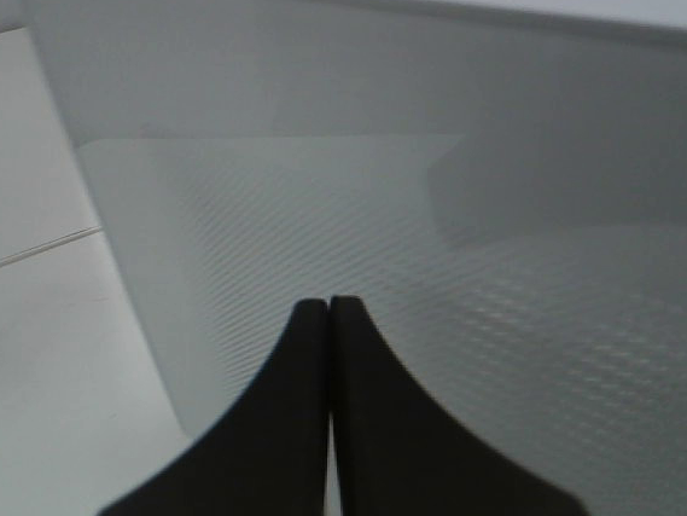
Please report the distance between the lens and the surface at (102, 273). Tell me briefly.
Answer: Around 448 mm.
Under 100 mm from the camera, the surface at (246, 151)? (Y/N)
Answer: N
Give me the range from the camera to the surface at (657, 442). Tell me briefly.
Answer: Looks like 132 mm.
